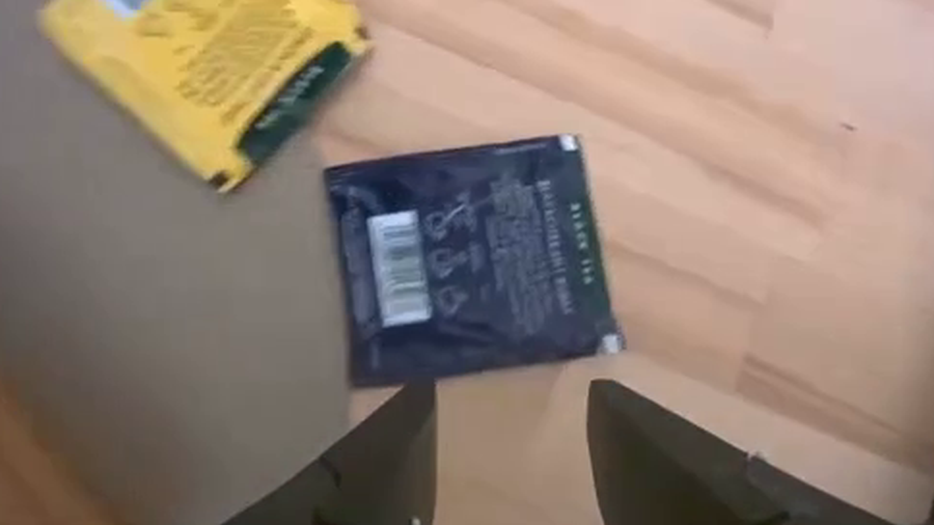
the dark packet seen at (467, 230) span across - 75 mm.
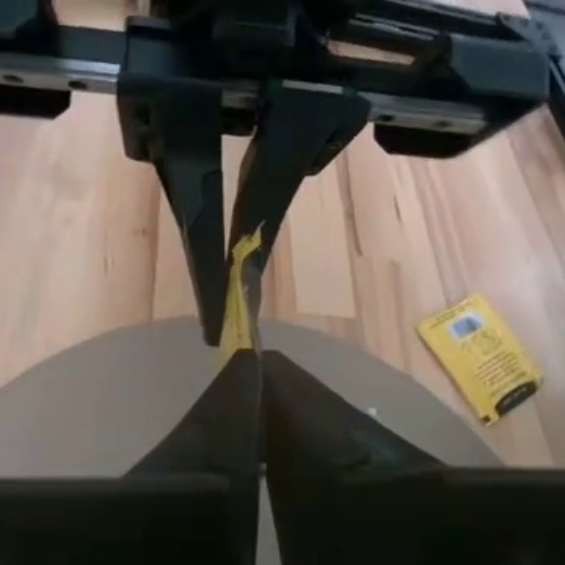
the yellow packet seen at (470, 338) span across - 72 mm.
